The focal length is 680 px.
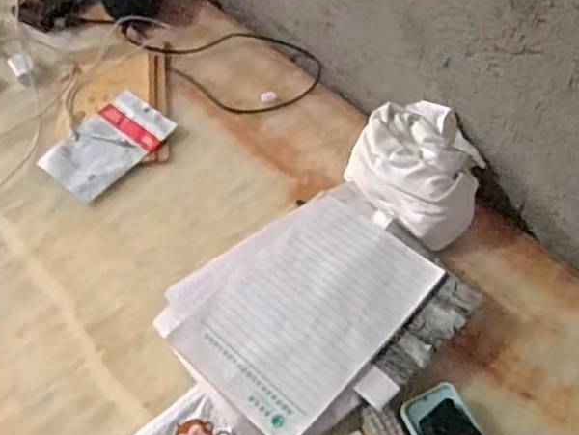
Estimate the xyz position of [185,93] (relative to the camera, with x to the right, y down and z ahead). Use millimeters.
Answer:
(-152, -183, 1013)

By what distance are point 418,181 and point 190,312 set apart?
0.304m

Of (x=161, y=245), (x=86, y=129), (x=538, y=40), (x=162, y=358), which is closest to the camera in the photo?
(x=538, y=40)

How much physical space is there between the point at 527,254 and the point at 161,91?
1.851 ft

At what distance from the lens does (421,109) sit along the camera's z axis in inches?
33.33

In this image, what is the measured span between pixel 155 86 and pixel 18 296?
0.355 m

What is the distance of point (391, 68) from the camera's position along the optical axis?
87.7 centimetres

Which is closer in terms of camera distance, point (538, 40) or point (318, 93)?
point (538, 40)

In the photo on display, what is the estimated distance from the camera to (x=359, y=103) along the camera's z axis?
3.217ft

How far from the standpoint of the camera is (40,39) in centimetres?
109.7

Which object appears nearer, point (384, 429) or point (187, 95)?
point (384, 429)

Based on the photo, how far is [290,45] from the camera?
41.71 inches

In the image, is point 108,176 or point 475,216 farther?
point 108,176

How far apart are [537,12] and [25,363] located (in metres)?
0.672

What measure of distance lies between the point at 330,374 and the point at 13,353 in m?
0.376

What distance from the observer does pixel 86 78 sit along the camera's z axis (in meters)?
1.047

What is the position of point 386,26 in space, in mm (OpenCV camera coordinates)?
(120, -237, 839)

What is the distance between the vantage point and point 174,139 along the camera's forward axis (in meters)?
0.965

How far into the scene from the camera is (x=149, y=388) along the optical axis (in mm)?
777

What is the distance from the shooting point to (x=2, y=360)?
0.818 m

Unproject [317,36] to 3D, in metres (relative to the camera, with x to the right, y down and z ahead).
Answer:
(0.040, -0.261, 0.976)

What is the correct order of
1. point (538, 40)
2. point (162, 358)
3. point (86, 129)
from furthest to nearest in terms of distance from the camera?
1. point (86, 129)
2. point (162, 358)
3. point (538, 40)

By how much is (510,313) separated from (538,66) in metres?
0.286
